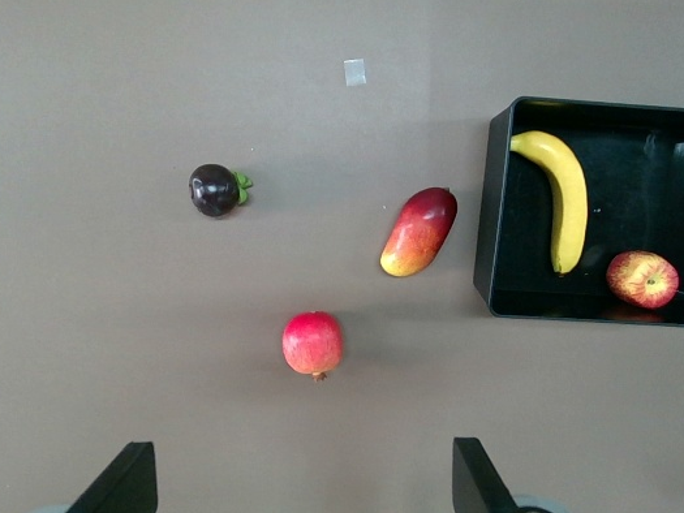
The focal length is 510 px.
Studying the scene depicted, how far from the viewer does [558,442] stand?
70.2 centimetres

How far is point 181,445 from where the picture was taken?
689 mm

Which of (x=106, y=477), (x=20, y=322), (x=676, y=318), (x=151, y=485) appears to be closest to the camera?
(x=106, y=477)

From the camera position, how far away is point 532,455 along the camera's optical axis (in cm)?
70.4

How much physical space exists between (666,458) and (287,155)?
2.217 ft

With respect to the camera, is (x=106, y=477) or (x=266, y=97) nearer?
(x=106, y=477)

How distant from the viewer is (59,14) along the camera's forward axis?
0.595m

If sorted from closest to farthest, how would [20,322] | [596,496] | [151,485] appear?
1. [151,485]
2. [20,322]
3. [596,496]

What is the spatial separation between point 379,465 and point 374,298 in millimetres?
240

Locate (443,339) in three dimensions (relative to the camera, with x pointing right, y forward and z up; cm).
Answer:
(13.5, 67.3, -11.0)

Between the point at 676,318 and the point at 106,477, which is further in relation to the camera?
the point at 676,318

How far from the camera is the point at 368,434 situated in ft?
2.273

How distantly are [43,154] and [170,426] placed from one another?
389 mm

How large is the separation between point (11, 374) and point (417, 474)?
57.1 cm

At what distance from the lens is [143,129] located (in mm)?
619

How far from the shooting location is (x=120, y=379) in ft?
2.203

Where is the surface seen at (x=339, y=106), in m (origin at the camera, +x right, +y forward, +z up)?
(-0.003, 0.620, 0.184)

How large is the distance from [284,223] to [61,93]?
0.313m

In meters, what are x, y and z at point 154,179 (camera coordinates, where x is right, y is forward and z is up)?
(-0.235, 0.629, 0.097)

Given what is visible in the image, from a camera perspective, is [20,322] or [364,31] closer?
[364,31]

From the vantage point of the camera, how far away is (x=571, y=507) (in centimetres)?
71.9

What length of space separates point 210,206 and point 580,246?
1.475 ft

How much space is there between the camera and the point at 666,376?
691 millimetres
